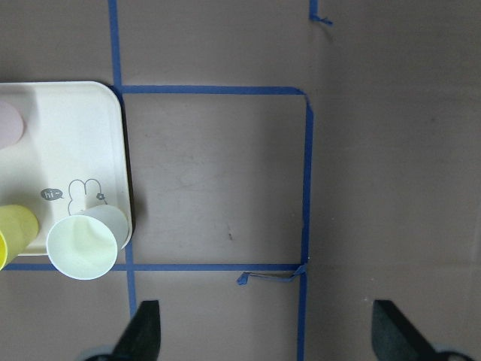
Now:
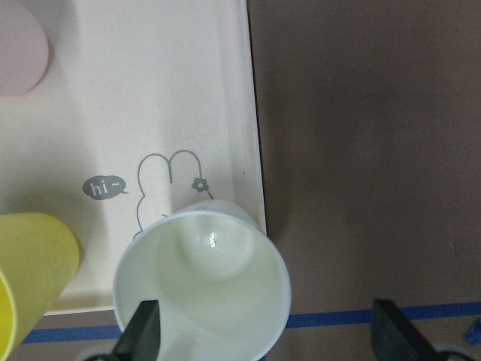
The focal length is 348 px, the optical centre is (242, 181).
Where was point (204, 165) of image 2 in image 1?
[102, 187]
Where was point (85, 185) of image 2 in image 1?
[41, 192]
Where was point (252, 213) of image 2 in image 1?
[125, 212]
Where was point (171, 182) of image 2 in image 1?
[86, 194]
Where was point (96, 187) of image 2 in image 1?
[47, 194]
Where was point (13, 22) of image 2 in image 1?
[7, 123]
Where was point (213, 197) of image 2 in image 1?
[106, 203]
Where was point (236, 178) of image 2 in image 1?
[118, 194]
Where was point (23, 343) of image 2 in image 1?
[8, 270]
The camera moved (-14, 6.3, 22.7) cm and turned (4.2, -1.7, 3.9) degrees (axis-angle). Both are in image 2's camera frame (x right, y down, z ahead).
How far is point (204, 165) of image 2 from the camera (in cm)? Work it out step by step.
Match in image 1: (102, 187)
Lens distortion: small
With the camera's turn undone = (102, 187) rotated by (-4.2, 1.7, -3.9) degrees = (115, 221)
Disparity in x = 115 - 204 = -89 px
Pixels from centre = 115 - 242 = -127 px
Depth = (focal length · move right - pixels from centre · move ahead) / disparity = (348 · (-14) - (-127) · 22.7) / (-89) = (-4872 - (-2882.9)) / (-89) = -1989.1 / (-89) = 22.3 cm
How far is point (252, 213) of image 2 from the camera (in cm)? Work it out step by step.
Match in image 1: (125, 212)
Lens distortion: small
With the camera's turn undone = (125, 212) rotated by (-4.2, 1.7, -3.9) degrees = (139, 245)
Disparity in x = 139 - 252 = -113 px
Pixels from centre = 139 - 242 = -103 px
Depth = (focal length · move right - pixels from centre · move ahead) / disparity = (348 · (-14) - (-103) · 22.7) / (-113) = (-4872 - (-2338.1)) / (-113) = -2533.9 / (-113) = 22.4 cm
